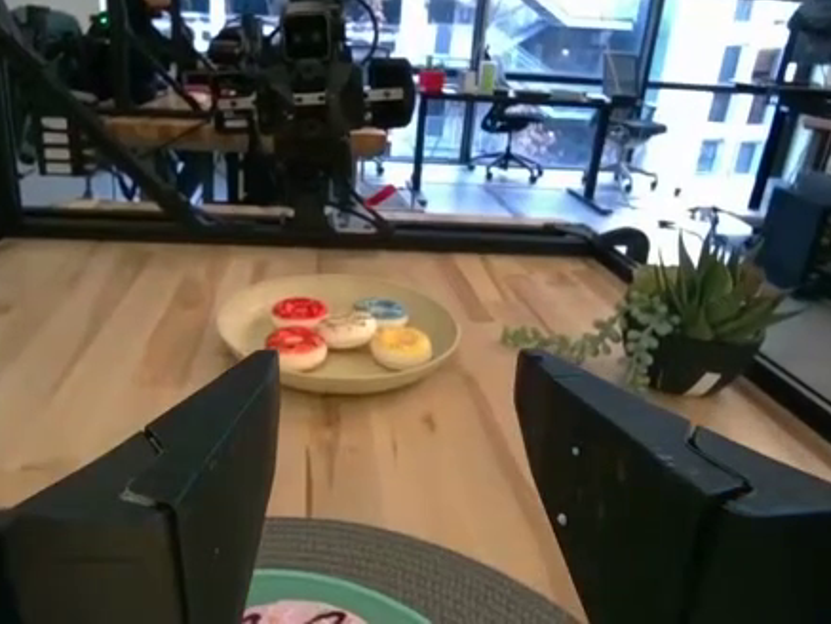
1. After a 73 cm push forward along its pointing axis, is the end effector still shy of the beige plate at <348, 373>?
No
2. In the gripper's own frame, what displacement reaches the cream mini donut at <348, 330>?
Left: 1.3 cm, then down: 15.5 cm, then forward: 34.7 cm
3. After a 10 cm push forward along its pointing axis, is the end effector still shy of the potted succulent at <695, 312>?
Yes
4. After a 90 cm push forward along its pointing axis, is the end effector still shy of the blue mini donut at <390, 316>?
No
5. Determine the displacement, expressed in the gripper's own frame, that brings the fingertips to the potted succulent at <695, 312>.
Right: 23.2 cm, then down: 12.2 cm, then forward: 30.4 cm
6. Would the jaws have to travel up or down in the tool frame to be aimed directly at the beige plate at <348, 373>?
Down
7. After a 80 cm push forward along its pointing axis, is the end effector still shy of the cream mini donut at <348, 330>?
No
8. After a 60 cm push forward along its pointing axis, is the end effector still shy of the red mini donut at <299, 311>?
No
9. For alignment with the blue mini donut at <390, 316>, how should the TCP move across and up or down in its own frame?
Right: 2.2 cm, then down: 16.1 cm
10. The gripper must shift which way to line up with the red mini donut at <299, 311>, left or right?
Left
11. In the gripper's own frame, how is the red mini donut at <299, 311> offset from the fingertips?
Left: 5.4 cm, then down: 15.1 cm, then forward: 37.4 cm
